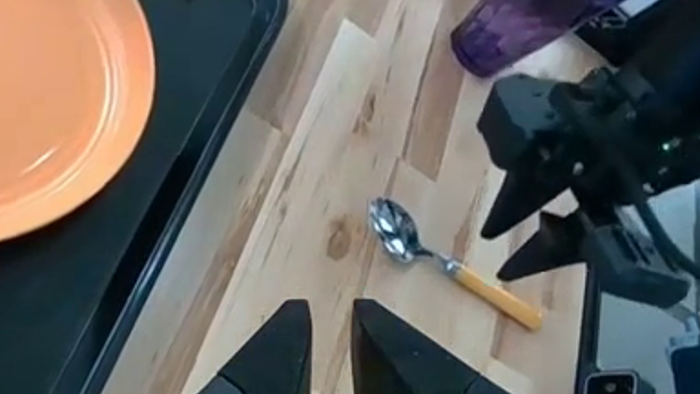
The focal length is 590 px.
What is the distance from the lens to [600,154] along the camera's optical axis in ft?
1.144

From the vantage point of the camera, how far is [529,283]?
53.8cm

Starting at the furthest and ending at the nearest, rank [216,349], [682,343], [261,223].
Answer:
[682,343] → [261,223] → [216,349]

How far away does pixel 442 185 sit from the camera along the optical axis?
52.4cm

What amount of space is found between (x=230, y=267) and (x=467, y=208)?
0.767ft

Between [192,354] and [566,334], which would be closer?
[192,354]

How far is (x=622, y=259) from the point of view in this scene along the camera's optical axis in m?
0.321

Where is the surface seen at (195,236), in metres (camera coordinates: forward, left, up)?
(0.382, 0.103, -0.026)

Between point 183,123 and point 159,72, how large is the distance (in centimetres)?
4.1

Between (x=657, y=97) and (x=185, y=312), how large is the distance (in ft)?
0.962

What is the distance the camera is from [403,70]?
55.0 cm

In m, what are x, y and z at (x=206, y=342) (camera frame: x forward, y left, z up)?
(0.360, 0.090, -0.091)

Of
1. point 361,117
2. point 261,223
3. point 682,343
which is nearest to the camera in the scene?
point 261,223

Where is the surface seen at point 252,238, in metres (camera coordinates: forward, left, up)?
(0.405, 0.068, -0.029)

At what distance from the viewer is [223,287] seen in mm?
379

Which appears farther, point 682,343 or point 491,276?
point 682,343

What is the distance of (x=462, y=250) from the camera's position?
0.509m

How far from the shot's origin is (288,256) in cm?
41.5

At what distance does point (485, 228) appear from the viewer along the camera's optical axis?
453mm

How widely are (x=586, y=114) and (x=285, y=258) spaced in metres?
0.208

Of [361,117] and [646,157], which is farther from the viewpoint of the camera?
[361,117]

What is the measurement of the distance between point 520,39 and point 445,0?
105 mm

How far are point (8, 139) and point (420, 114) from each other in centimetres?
34.0
